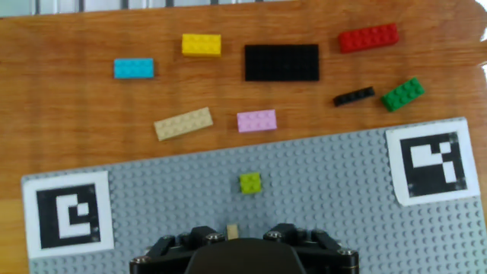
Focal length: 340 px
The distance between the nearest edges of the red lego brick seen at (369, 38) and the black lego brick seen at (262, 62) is 0.7 inches.
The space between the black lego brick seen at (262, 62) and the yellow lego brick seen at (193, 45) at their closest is 0.8 inches.
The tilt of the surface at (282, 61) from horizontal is 0°.
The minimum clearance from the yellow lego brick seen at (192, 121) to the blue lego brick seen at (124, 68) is 1.5 inches.
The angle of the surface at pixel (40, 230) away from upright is 89°.
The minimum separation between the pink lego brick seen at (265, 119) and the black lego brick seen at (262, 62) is 1.0 inches.
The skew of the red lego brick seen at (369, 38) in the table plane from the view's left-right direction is 11°.
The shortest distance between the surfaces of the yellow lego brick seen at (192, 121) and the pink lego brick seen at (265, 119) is 0.9 inches.
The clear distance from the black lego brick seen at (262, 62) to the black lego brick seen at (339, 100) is 0.8 inches.
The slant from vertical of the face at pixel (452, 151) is 89°.
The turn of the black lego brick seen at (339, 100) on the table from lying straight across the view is 15°.
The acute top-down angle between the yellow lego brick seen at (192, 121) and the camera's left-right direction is 17°.
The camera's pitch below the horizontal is 85°.
